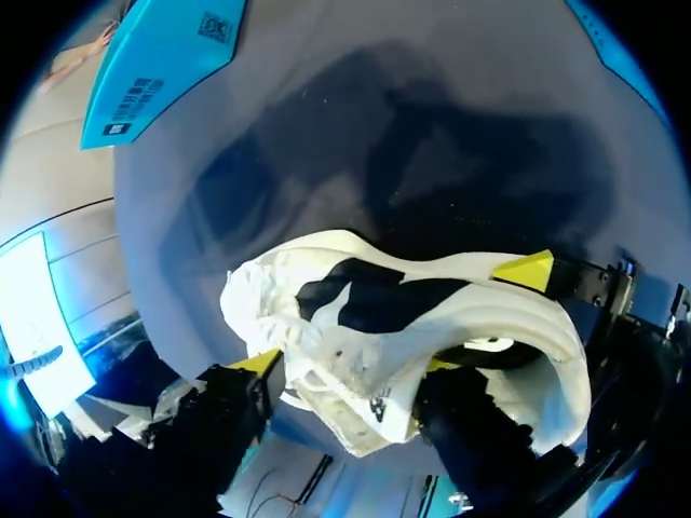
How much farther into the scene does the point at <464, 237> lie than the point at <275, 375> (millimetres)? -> 61 mm
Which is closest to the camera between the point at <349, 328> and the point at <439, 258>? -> the point at <349, 328>
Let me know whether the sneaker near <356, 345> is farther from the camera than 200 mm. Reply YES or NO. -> NO
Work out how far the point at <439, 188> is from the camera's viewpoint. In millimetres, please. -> 146 mm
